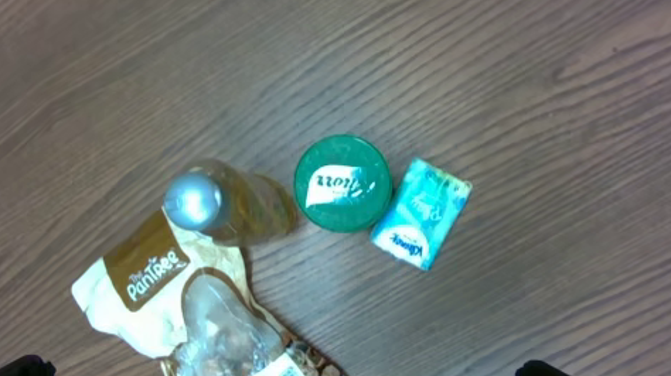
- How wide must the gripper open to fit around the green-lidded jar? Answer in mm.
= 63
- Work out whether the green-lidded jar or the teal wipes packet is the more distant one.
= teal wipes packet
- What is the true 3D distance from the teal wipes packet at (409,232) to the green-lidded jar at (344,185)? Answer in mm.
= 83
